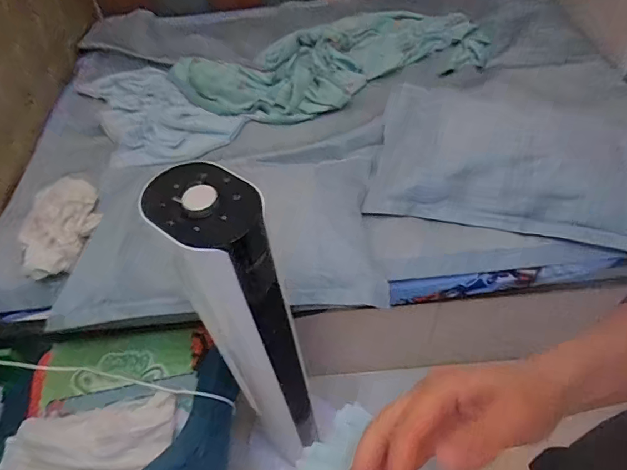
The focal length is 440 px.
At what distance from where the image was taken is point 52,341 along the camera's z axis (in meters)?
1.10

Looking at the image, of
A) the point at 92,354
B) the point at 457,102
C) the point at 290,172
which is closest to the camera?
the point at 92,354

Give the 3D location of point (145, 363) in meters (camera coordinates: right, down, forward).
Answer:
(-0.410, 0.315, 1.073)

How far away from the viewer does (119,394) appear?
1.00m

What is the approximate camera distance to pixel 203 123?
1467 millimetres

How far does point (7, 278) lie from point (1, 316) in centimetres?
10.0

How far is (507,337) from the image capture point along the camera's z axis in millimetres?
1419

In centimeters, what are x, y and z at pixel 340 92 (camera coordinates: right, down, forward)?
(9.7, -50.6, 155.7)

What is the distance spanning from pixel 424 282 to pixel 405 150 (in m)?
0.39

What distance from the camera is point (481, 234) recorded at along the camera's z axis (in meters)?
1.09

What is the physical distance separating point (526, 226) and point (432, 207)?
0.757 feet

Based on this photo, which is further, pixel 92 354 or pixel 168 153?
pixel 168 153

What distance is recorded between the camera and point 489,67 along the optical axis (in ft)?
5.33

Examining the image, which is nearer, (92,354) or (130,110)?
(92,354)

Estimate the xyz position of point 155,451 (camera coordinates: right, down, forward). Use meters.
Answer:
(-0.325, 0.447, 0.904)

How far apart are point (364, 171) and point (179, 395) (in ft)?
2.47

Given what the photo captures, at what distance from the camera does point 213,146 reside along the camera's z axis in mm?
1465

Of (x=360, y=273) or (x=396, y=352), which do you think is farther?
(x=396, y=352)

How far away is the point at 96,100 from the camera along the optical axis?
5.376 ft

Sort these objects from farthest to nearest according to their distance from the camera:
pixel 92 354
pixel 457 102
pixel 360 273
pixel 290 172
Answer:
pixel 457 102
pixel 290 172
pixel 92 354
pixel 360 273

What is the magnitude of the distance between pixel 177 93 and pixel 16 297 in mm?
891

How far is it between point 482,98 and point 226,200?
1.22 m

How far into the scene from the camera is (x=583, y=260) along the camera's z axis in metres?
1.05
